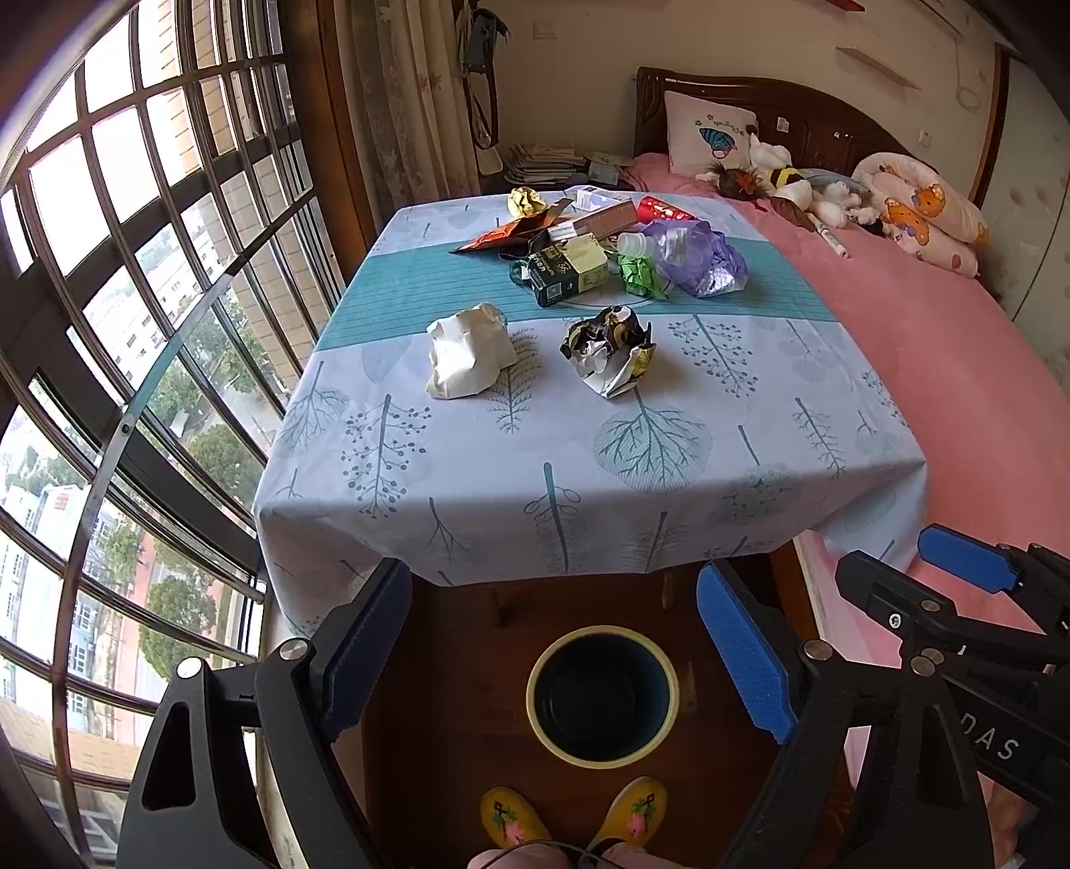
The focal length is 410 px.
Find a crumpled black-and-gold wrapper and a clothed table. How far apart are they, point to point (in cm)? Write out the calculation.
Crumpled black-and-gold wrapper: pixel (608, 348), depth ≈ 33.3 cm
Clothed table: pixel (467, 468), depth ≈ 31.4 cm
Difference across the image ≈ 15.0 cm
Depth difference = 33.3 − 31.4 = 1.9 cm
Straight-line distance = √(difference across the image² + depth difference²) = √(15.0² + 1.9²) = 15.1 cm
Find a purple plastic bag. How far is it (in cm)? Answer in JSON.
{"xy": [699, 257], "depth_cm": 42.8}
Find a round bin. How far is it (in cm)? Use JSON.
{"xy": [602, 696], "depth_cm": 75.9}
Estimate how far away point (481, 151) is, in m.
1.045
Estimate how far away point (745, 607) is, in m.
0.091
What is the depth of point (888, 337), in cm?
65.0
